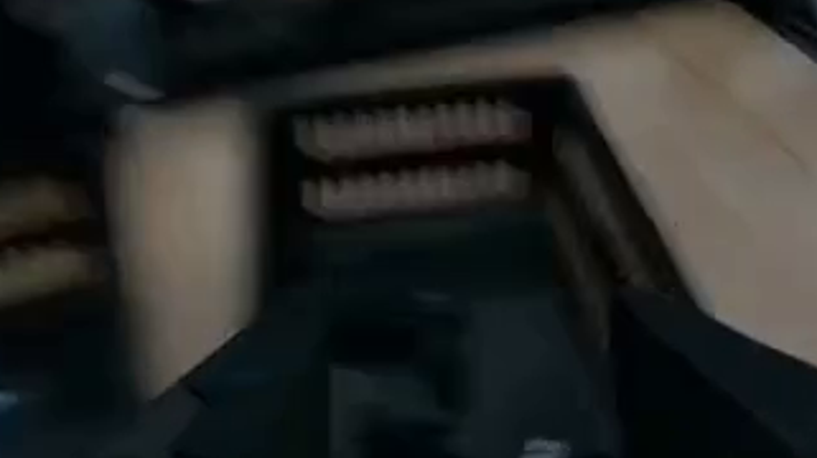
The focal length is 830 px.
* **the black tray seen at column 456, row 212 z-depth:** 29.3 centimeters
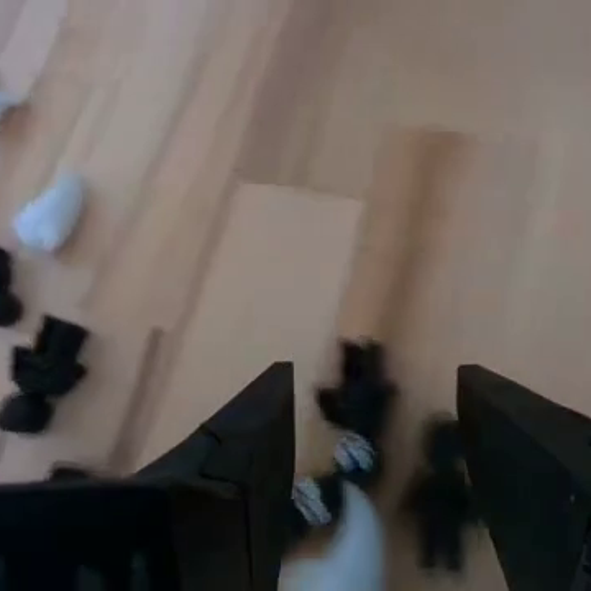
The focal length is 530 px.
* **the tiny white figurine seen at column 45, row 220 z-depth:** 16.4 centimeters
